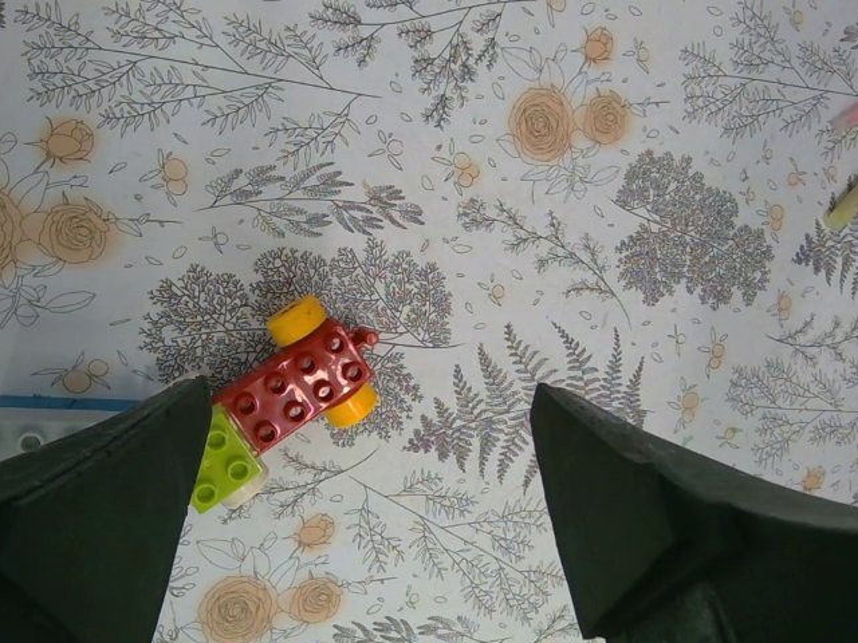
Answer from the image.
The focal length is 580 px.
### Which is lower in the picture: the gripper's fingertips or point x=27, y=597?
point x=27, y=597

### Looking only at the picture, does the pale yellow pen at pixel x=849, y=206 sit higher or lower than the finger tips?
higher

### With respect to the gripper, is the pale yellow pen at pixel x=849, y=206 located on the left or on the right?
right

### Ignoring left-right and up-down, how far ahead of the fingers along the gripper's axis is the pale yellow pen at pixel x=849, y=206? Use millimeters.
214 millimeters

